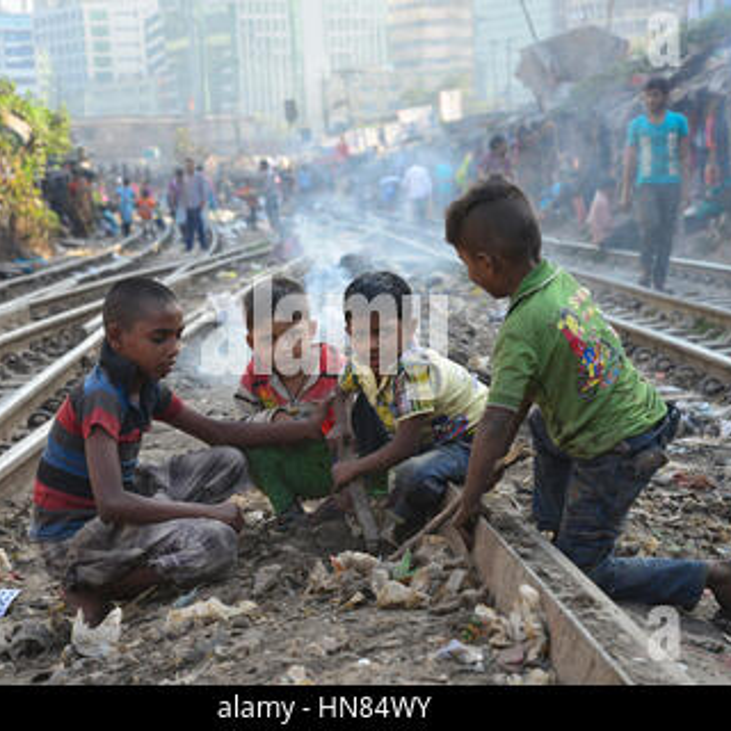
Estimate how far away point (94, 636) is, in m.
2.967
